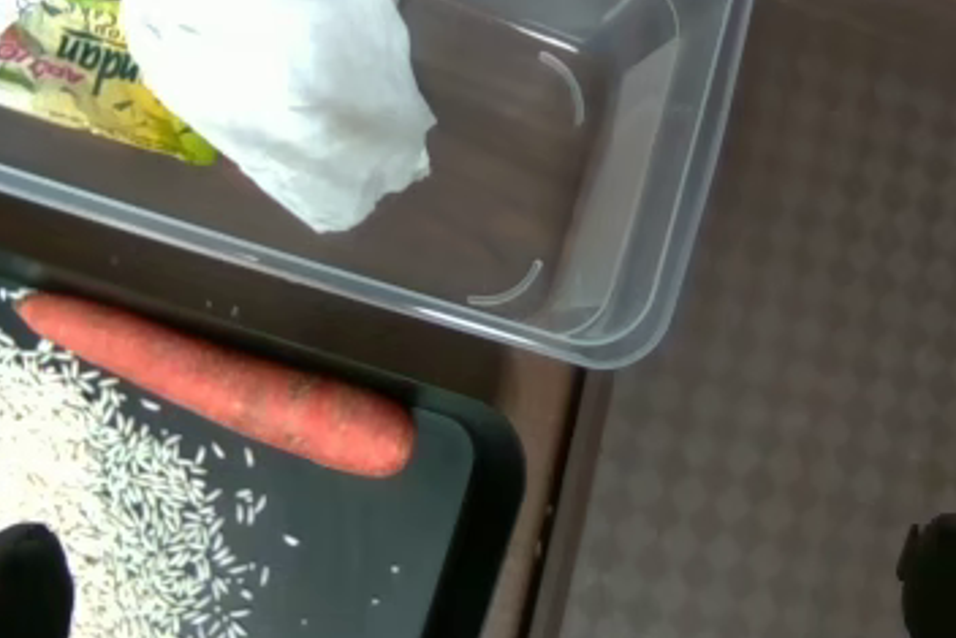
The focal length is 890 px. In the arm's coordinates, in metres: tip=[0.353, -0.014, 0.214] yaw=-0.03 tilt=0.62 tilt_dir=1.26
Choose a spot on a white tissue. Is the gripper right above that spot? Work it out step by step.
White tissue: at (262, 25)
Spot straight below the gripper: (365, 435)
Error right in the picture ≈ -0.039 m
Error up in the picture ≈ 0.133 m
Picture right, in the arm's axes = (cos(yaw), sin(yaw)) = (cos(-0.03), sin(-0.03)) = (1.000, -0.030)
Picture up, in the arm's axes = (-sin(yaw), cos(yaw)) = (0.030, 1.000)
Move = error right · picture right + error up · picture up = -0.039 · (1.000, -0.030) + 0.133 · (0.030, 1.000) = (-0.035, 0.134) m
Target = tip + move = (0.353, -0.014) + (-0.035, 0.134) = (0.318, 0.120) m
Length of the move = √((-0.035)² + 0.134²) = 0.138 m
Lined up (within 0.02 m)? 0.138 ≥ 0.02, so no
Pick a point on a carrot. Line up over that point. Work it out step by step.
Carrot: at (305, 414)
Spot straight below the gripper: (365, 435)
Error right in the picture ≈ -0.020 m
Error up in the picture ≈ 0.007 m
Picture right, in the arm's axes = (cos(yaw), sin(yaw)) = (cos(-0.03), sin(-0.03)) = (1.000, -0.030)
Picture up, in the arm's axes = (-sin(yaw), cos(yaw)) = (0.030, 1.000)
Move = error right · picture right + error up · picture up = -0.020 · (1.000, -0.030) + 0.007 · (0.030, 1.000) = (-0.020, 0.008) m
Target = tip + move = (0.353, -0.014) + (-0.020, 0.008) = (0.333, -0.006) m
Length of the move = √((-0.020)² + 0.008²) = 0.022 m
Already lined up (within 0.02 m)? 0.022 ≥ 0.02, so no
